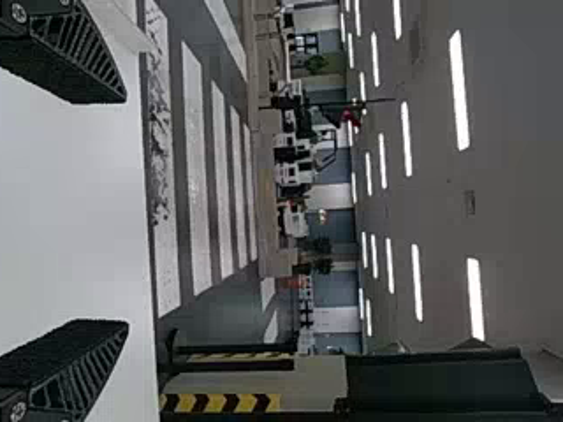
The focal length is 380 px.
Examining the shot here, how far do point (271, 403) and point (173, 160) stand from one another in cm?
186.3

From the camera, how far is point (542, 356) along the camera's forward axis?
2762 mm

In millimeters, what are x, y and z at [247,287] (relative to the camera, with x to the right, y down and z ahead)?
(-507, 1117, 5573)

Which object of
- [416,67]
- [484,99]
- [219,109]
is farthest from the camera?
[416,67]

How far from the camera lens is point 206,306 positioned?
3.578 metres

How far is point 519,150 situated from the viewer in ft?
10.029

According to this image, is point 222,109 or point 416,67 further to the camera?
point 416,67

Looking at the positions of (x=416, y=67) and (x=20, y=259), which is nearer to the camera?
(x=20, y=259)

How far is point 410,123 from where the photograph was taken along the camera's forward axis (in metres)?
6.225

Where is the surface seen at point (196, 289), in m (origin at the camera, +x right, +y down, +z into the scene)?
(-0.752, 0.687, 3.333)

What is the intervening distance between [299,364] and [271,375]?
9.89 inches

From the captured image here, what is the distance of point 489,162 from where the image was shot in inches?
140.53

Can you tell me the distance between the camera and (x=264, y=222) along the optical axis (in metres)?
7.209

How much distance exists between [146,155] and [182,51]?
1326 millimetres

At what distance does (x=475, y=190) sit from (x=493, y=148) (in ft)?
1.854

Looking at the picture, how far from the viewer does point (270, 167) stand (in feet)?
25.910

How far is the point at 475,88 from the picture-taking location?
12.387 feet

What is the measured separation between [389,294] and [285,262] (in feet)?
10.311

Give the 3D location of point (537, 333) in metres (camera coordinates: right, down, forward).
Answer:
(1.940, 0.929, 2.951)

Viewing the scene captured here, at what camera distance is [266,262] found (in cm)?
689.8

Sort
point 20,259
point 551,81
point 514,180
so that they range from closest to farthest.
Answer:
point 20,259
point 551,81
point 514,180

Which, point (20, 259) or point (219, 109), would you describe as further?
point (219, 109)

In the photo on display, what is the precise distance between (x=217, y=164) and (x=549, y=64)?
120.74 inches
